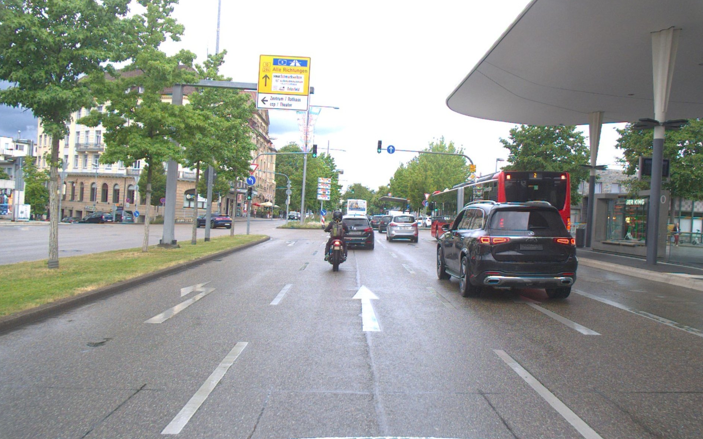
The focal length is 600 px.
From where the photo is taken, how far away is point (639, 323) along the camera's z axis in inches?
351

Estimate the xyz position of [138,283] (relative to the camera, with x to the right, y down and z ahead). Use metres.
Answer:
(-4.25, 1.21, 11.99)

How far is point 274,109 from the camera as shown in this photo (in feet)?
71.0

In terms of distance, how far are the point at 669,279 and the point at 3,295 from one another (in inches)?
567

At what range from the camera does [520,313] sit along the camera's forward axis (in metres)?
9.78

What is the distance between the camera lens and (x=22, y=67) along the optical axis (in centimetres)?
1389

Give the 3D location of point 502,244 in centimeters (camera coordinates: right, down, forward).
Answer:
(263, 42, 1039)

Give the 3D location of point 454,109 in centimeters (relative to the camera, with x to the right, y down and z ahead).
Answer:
(629, -639, 3650)

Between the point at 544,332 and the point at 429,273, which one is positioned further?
the point at 429,273

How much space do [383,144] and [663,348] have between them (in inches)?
1369

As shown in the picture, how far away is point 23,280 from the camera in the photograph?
11779 mm

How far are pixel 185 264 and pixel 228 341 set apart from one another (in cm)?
900

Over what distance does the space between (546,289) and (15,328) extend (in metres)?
8.30

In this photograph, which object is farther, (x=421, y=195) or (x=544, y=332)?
(x=421, y=195)

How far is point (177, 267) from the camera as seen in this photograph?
49.9ft

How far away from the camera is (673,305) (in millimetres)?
10768

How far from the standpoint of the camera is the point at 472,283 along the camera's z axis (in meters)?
11.2

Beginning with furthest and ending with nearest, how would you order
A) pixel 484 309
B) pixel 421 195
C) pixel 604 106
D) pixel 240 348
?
pixel 421 195, pixel 604 106, pixel 484 309, pixel 240 348

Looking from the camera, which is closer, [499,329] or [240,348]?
[240,348]

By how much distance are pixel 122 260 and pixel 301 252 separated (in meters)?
7.98

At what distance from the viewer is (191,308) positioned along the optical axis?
31.4 ft

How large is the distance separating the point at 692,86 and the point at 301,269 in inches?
761

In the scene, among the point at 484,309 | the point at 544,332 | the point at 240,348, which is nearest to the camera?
the point at 240,348
